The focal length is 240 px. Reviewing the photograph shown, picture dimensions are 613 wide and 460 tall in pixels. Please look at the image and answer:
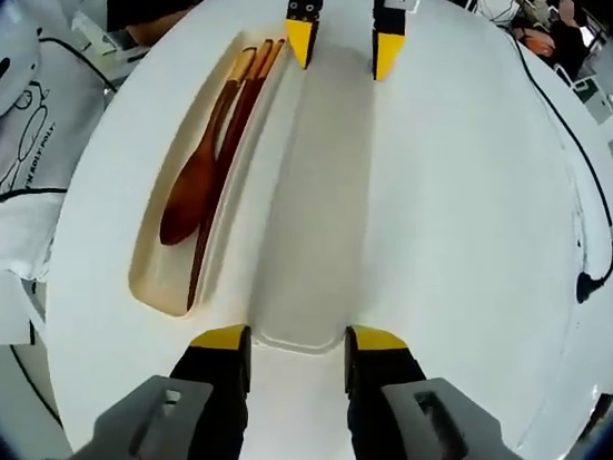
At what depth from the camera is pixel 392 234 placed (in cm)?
13.9

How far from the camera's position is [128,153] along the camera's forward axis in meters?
0.154

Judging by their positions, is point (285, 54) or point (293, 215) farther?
point (285, 54)

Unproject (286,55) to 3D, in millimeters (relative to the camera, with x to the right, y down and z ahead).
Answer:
(-17, -155, 166)

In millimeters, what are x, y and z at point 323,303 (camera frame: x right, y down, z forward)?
(9, 41, 126)

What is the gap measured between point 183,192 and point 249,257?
61 mm

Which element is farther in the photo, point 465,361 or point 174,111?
point 174,111

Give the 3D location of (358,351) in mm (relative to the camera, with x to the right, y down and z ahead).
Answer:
(21, 48, 82)

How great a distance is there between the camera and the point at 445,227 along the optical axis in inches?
5.45

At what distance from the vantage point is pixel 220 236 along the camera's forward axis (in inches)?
5.42

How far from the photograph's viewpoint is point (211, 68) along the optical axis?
0.563 ft

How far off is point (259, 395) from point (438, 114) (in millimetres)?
249

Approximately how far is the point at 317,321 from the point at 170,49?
0.325 m

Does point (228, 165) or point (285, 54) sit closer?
point (228, 165)

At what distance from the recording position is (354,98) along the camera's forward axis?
0.518 feet

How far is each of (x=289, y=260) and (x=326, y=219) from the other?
0.103ft

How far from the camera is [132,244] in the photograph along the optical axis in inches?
5.44

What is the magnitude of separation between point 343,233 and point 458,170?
0.106 meters

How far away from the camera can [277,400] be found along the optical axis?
11.9cm

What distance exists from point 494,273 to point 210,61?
31.1cm

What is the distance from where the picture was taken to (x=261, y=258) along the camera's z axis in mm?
134
